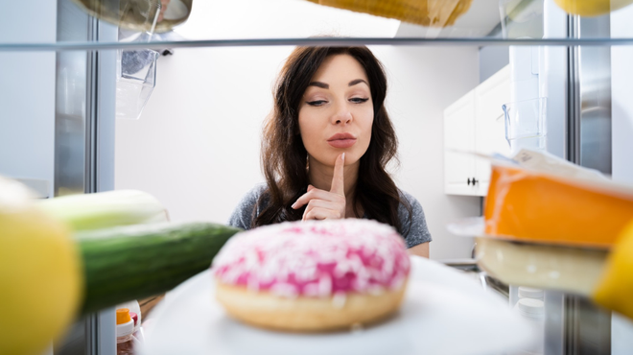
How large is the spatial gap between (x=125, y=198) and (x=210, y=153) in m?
3.40

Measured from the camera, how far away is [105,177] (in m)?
0.60

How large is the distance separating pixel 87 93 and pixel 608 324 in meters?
0.76

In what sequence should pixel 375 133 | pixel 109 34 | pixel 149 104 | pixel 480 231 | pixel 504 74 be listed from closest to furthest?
pixel 480 231, pixel 109 34, pixel 375 133, pixel 504 74, pixel 149 104

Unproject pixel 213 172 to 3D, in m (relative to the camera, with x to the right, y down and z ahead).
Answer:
(-0.98, -0.05, 3.61)

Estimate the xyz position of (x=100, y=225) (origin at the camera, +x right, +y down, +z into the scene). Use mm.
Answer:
(-161, 36, 282)

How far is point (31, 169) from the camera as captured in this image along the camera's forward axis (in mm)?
572

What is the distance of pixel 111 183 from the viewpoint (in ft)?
2.04

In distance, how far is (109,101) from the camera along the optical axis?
58cm

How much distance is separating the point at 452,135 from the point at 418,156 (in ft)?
1.30

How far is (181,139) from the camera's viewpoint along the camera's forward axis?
11.8 feet

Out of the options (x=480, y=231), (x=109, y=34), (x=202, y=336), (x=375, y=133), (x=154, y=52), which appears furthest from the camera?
(x=375, y=133)

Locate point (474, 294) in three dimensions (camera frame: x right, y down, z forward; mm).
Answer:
(107, 79, 258)

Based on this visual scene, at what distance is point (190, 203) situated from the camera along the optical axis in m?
3.57

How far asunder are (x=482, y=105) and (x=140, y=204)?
2.92 meters

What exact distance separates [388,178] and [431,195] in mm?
2375

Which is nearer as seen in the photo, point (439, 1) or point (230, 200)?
point (439, 1)

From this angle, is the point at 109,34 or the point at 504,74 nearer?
the point at 109,34

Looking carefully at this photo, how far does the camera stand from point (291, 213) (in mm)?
1241

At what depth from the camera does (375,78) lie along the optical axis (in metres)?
1.41

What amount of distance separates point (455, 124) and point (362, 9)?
322cm

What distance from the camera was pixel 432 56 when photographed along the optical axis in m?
3.58

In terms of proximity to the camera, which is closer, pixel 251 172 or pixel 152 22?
pixel 152 22
